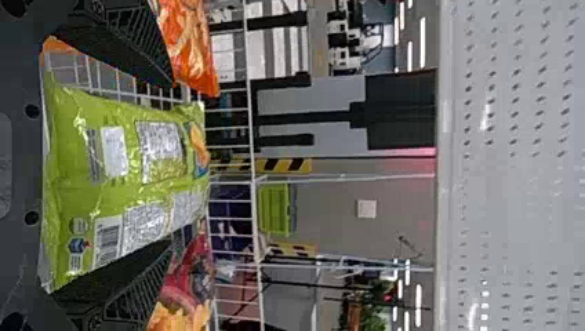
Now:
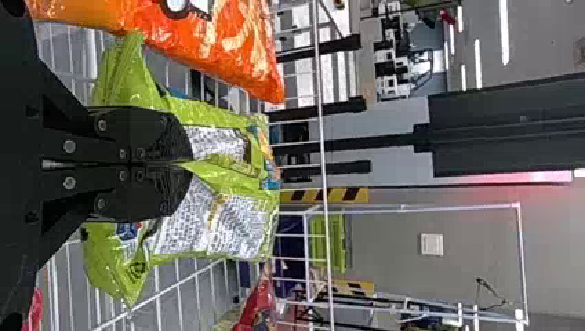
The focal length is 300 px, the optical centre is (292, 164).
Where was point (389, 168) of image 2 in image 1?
[329, 142]
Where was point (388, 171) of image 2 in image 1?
[328, 144]
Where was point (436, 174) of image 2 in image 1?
[370, 147]
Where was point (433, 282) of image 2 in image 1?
[366, 241]
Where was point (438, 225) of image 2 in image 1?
[372, 192]
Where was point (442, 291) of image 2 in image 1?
[372, 249]
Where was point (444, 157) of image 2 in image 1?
[378, 133]
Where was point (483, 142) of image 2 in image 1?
[407, 121]
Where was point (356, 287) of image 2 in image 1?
[300, 249]
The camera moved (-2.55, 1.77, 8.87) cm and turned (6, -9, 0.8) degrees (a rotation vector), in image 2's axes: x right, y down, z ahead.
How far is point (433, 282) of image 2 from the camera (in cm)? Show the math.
Same point in image 1: (366, 241)
Lens distortion: small
With the camera's turn undone = (366, 241) rotated by (-6, 9, -0.8) degrees = (424, 279)
Parallax in x = 424 - 433 = -9 px, too small to triangulate
Depth by eye ≈ 178.6 cm
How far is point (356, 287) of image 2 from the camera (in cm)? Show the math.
Same point in image 1: (300, 249)
Lens distortion: small
With the camera's turn undone = (300, 249) rotated by (-6, 9, -0.8) degrees = (350, 286)
Parallax in x = 350 - 356 = -6 px, too small to triangulate
Depth by eye ≈ 197.3 cm
